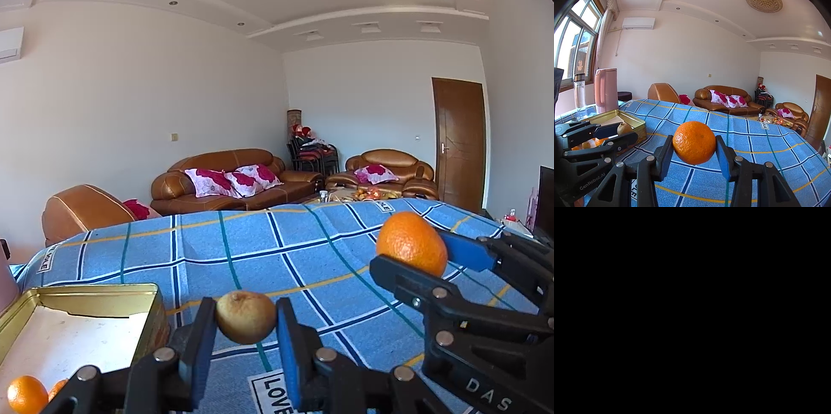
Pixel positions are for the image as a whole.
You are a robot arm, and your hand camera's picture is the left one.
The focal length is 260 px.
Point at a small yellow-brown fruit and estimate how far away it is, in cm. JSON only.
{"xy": [247, 317], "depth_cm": 10.4}
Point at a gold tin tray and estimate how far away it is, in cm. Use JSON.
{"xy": [100, 294], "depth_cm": 25.5}
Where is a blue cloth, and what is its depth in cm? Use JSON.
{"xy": [253, 256], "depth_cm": 36.7}
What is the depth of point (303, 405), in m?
0.065
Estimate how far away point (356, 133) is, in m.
3.697
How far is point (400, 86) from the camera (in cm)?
299.8
